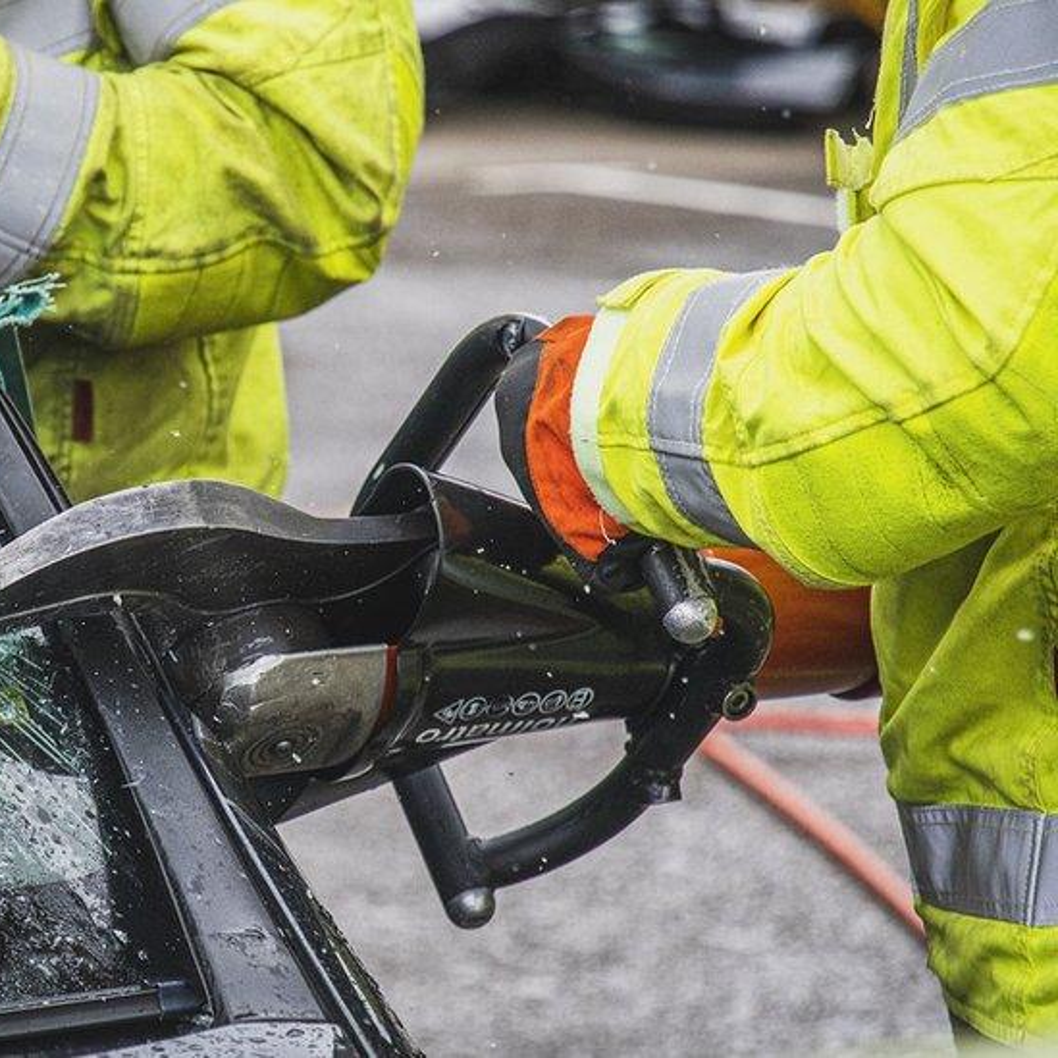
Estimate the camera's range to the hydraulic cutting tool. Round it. 2.4m
